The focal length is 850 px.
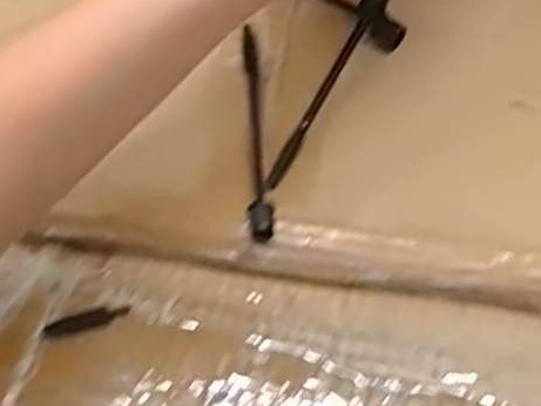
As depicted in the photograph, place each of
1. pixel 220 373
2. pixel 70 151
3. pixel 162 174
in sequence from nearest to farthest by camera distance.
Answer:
pixel 70 151
pixel 220 373
pixel 162 174

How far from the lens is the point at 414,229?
0.322m

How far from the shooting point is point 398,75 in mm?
358

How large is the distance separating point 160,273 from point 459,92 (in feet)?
0.461

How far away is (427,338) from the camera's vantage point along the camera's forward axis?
12.36 inches

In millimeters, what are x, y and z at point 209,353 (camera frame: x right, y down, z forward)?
(-23, 56, 312)

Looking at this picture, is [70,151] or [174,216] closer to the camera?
[70,151]

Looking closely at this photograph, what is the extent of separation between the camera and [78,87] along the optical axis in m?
0.253

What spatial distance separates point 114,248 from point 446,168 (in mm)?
133

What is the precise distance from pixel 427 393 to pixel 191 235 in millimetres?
107

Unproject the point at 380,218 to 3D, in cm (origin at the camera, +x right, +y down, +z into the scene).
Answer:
(4.1, 0.6, 32.5)

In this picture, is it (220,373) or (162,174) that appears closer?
(220,373)

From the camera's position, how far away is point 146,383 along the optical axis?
30.7 cm

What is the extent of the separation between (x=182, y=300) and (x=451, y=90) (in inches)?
5.40

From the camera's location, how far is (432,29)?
370 mm

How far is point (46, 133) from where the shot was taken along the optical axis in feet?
0.830

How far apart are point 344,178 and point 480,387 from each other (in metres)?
0.092

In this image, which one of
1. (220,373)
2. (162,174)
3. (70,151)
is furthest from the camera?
(162,174)

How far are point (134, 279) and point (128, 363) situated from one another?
0.034 meters

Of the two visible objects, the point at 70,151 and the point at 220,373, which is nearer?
the point at 70,151

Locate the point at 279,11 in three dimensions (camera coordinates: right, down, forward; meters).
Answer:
(0.003, -0.082, 0.376)

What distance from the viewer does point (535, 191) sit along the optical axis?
1.079 ft

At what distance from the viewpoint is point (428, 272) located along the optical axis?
31.8cm
